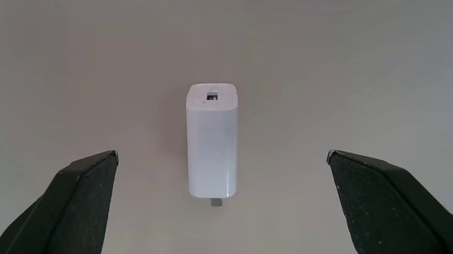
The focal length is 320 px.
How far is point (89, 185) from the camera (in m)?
0.078
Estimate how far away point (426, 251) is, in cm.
6.2
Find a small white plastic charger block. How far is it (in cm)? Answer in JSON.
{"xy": [213, 141], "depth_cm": 14.4}
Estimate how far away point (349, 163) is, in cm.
9.1
